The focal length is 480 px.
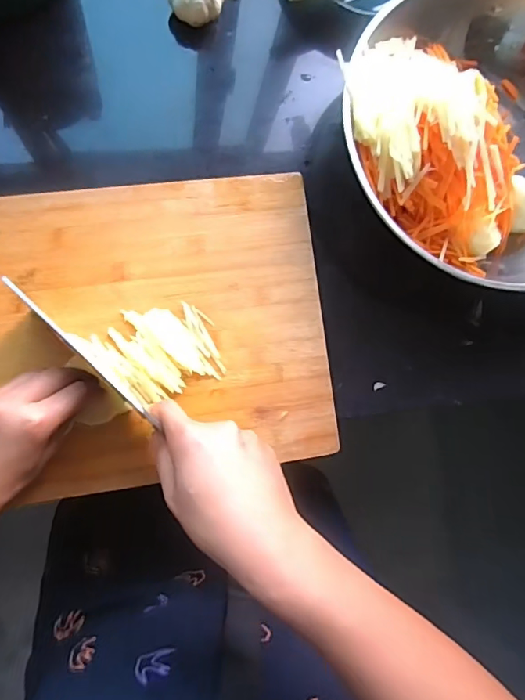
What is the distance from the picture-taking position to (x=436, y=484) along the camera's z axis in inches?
72.85

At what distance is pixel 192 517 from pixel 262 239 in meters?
0.27

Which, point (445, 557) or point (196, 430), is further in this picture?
point (445, 557)

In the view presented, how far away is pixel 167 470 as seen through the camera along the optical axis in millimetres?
328

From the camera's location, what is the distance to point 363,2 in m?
0.53

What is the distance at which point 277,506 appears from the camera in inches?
12.15

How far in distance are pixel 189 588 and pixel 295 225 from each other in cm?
36.8

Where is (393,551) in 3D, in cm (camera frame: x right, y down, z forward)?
(52.4, 80.6, 202.8)

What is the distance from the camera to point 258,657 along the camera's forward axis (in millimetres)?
386

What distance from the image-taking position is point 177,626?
41.9 cm

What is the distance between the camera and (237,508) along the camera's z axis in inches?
11.73

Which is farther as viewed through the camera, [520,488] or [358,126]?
[520,488]

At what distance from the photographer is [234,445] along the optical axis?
0.32 meters

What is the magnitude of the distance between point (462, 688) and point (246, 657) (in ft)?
0.52

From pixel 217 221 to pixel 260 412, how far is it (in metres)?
0.18

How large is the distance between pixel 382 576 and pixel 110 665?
183.9cm

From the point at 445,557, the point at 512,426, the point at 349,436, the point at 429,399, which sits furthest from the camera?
the point at 349,436

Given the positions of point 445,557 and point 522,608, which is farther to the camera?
point 445,557

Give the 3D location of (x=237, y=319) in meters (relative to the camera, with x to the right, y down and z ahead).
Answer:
(-0.024, -0.030, 0.449)

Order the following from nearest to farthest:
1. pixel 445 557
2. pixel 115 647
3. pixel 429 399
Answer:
pixel 115 647 → pixel 429 399 → pixel 445 557

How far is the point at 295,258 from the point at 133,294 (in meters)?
0.16

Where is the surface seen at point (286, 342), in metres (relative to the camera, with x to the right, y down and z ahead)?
(0.022, -0.008, 0.455)

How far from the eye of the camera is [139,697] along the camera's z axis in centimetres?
35.2
